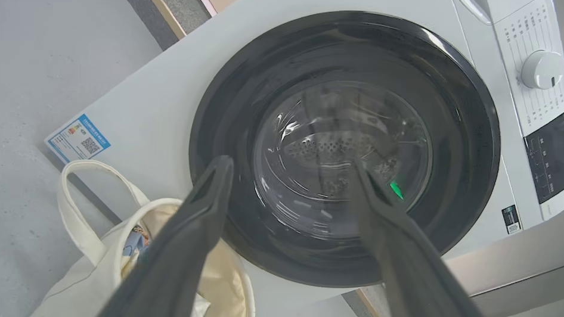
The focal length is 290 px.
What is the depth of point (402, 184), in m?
0.500
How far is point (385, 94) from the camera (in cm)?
44.0
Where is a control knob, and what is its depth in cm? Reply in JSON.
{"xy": [540, 70], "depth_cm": 39.5}
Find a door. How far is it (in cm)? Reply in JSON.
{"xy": [456, 164], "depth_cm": 45.1}
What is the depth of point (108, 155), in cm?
47.4
